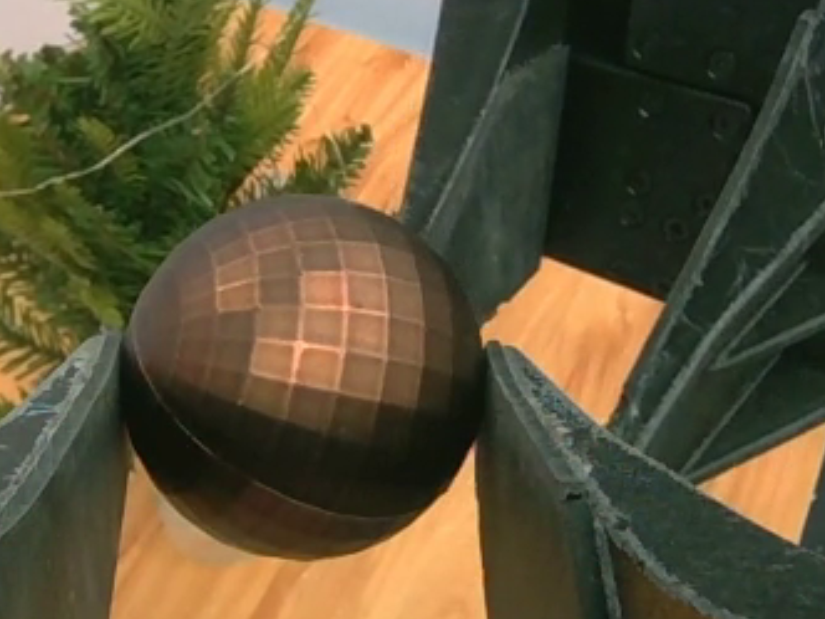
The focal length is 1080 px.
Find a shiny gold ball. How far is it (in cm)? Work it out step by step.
Position in the image: (299, 359)
Edge pixels: (175, 505), (431, 249)
Size in the image = sqrt((431 - 175)^2 + (505 - 249)^2) = 362 px
True size: about 4.5 cm
Distance = focal length * true size / size in the image = 1080 * 4.5 / 362 = 13.4 cm
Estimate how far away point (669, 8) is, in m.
0.201
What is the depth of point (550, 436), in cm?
10.8
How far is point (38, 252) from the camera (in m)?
0.437
